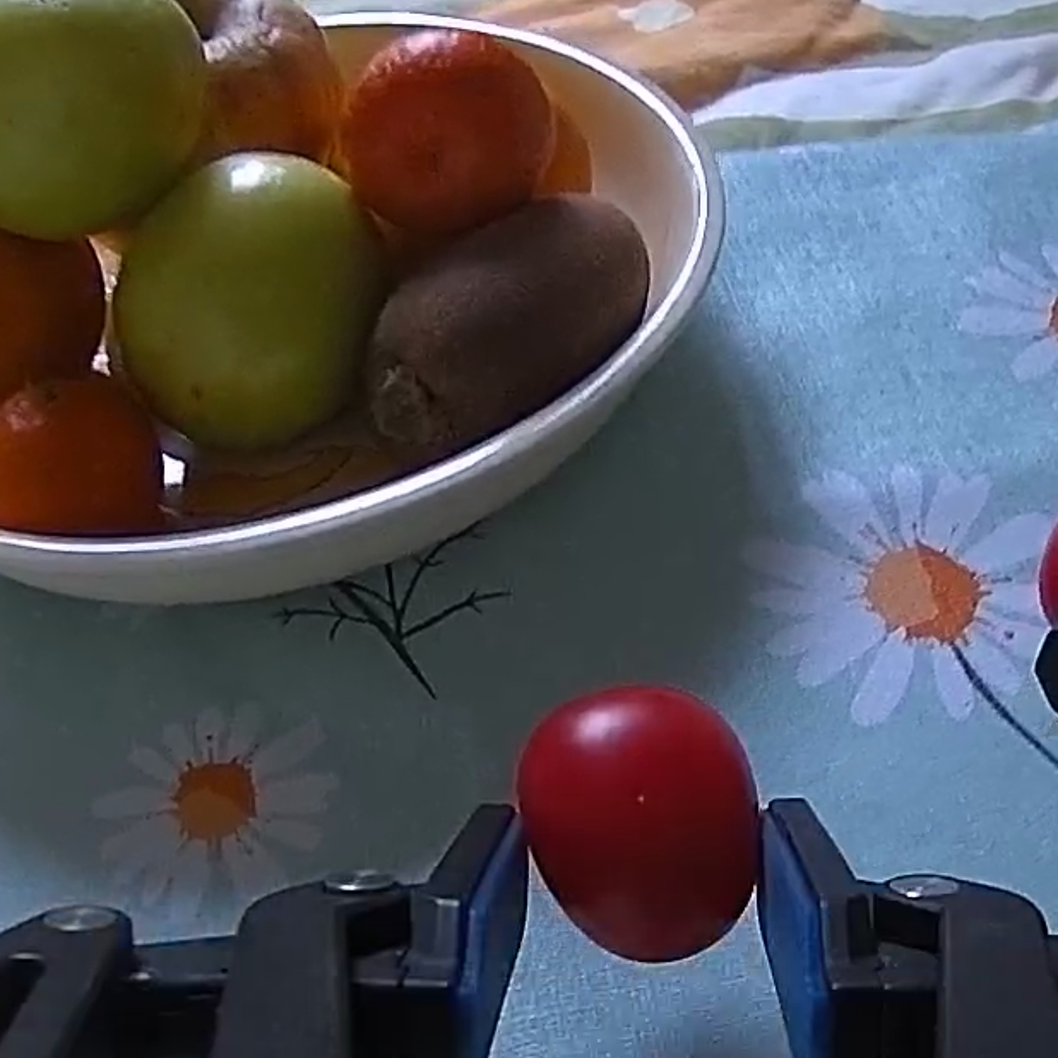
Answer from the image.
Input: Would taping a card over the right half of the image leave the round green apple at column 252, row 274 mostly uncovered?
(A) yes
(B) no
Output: A
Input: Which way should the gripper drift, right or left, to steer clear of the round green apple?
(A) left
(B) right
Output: B
